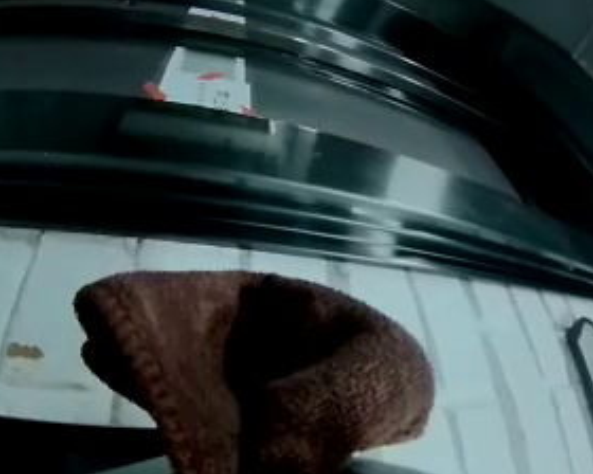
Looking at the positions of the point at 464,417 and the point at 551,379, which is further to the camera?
the point at 551,379

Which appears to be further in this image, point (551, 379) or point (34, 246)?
point (551, 379)

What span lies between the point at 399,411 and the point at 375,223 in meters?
0.154

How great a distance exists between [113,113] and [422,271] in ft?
0.833

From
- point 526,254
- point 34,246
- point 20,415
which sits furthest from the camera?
point 526,254

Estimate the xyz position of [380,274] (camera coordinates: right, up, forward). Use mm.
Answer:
(62, -27, 235)

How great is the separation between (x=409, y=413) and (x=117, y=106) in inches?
9.39

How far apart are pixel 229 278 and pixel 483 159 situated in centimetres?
130.0

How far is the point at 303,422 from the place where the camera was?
0.251 feet

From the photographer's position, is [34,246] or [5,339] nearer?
[5,339]

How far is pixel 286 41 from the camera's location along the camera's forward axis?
959 mm

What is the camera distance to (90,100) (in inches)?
7.59

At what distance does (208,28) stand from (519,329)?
1046mm

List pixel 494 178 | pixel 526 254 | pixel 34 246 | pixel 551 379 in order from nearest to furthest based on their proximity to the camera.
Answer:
pixel 34 246
pixel 551 379
pixel 526 254
pixel 494 178

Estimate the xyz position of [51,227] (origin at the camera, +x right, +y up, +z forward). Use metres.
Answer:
(-0.147, 0.010, 0.164)

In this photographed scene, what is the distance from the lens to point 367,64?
1.050 metres

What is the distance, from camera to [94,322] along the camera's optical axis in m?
0.073

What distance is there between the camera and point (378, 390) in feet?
0.271

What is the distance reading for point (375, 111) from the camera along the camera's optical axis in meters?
1.011

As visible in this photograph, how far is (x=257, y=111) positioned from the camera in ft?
2.436

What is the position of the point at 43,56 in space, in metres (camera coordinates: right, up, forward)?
(-0.640, 0.501, 0.656)

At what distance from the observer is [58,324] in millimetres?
136

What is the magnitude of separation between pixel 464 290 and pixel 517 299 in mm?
80
